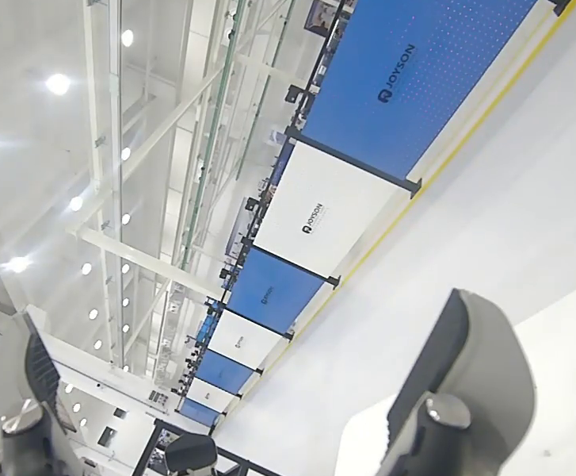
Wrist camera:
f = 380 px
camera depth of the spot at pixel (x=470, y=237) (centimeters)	247
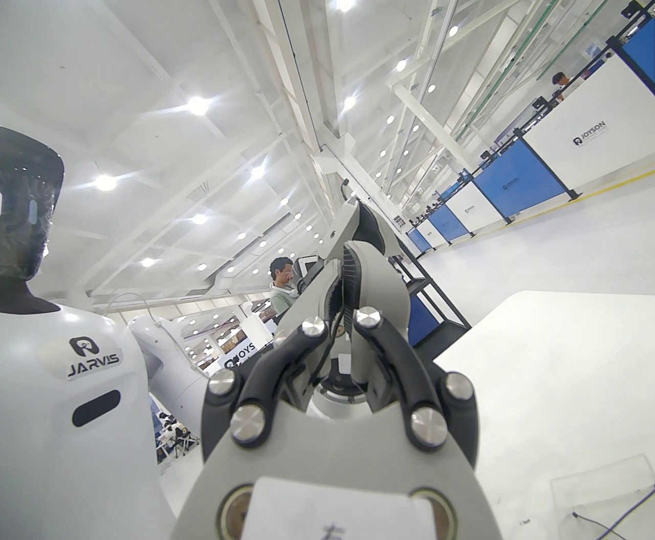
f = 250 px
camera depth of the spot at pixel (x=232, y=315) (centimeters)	643
